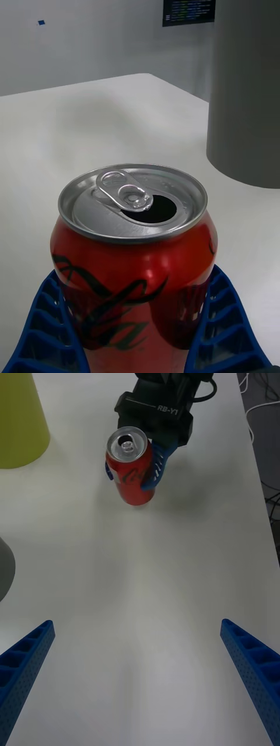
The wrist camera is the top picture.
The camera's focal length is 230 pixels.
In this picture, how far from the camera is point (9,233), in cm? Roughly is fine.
Roughly 26 centimeters.
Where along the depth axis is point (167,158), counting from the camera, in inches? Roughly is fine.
The camera is 15 inches from point (167,158).
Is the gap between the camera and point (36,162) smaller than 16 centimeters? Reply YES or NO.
NO
